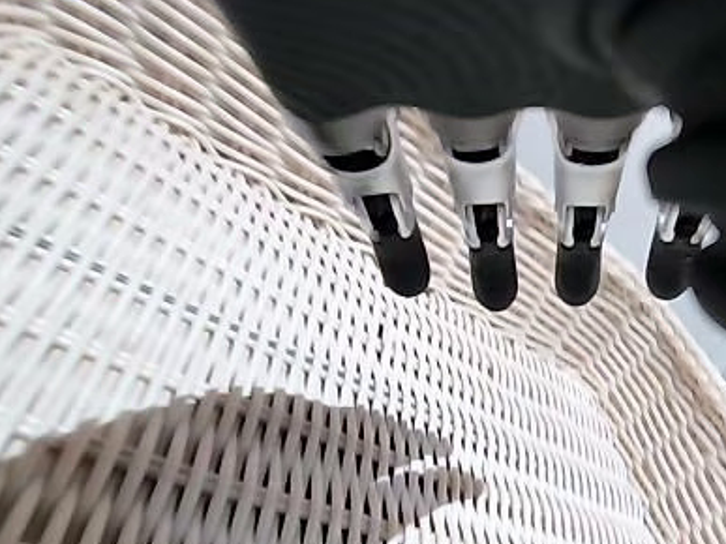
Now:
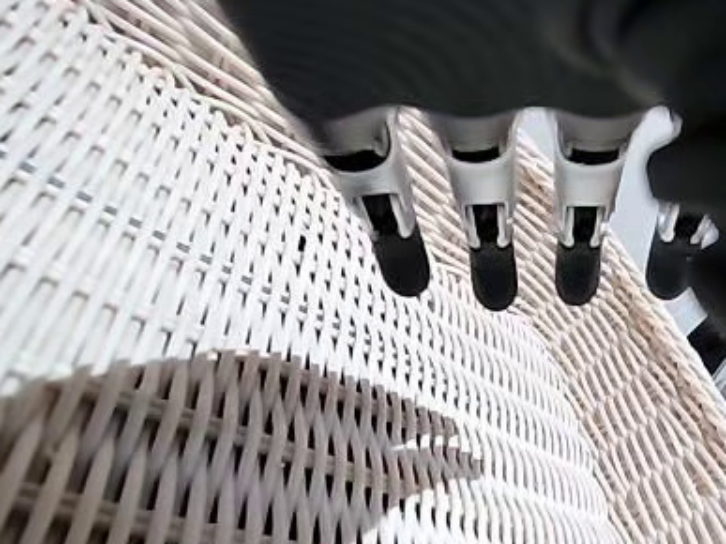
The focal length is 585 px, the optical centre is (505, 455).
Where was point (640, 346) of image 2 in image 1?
[686, 394]
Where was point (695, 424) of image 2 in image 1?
out of view
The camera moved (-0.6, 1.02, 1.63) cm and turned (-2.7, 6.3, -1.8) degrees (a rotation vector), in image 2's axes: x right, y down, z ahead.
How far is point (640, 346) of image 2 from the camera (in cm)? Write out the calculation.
Same point in image 1: (686, 394)
Lens distortion: small
Corrected for the turn = (686, 394) rotated by (2.7, -6.3, 1.8) degrees = (621, 373)
Shift in y = 373 - 346 = 27 px
Pixels from centre = 373 - 455 = -82 px
Depth = (focal length × move down - pixels from centre × move ahead) / shift = (585 × 1.02 - (-82) × 1.63) / 27 = (596.7 - (-133.66)) / 27 = 730.36 / 27 = 27.1 cm
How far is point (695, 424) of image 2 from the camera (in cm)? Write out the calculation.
Same point in image 1: out of view, so can't triangulate
Depth ≈ 24.5 cm
